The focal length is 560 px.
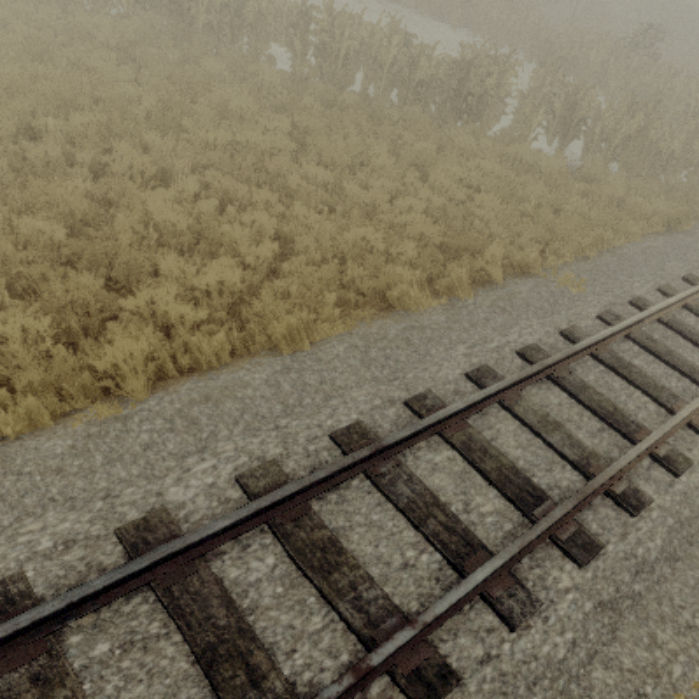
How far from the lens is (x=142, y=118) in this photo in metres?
12.2

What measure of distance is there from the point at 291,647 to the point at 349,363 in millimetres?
3574

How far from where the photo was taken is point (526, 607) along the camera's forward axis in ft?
14.1

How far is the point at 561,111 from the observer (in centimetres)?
1730

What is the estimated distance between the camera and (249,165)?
34.8ft

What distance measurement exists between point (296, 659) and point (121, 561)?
1.52 m

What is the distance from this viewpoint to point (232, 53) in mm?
16163

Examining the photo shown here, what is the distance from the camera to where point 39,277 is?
742cm

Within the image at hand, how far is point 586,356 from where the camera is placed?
759cm

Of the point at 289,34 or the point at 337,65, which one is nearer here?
the point at 337,65

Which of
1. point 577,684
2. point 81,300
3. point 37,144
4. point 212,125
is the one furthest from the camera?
point 212,125

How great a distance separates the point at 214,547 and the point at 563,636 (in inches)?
115

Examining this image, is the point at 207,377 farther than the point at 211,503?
Yes

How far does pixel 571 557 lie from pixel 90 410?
187 inches

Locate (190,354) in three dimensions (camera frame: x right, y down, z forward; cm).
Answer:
(-185, 12, 689)

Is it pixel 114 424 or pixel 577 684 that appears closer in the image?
pixel 577 684

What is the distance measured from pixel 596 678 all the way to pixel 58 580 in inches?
165

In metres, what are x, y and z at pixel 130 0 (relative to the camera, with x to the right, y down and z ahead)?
(-5.77, -9.19, 17.27)

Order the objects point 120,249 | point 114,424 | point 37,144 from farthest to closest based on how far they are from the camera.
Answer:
point 37,144 → point 120,249 → point 114,424

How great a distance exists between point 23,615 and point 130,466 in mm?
1660

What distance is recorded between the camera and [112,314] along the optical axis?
7.50m

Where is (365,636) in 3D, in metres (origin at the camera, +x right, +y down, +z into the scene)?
(0.12, 2.14, 3.91)

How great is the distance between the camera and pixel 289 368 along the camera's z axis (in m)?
6.54
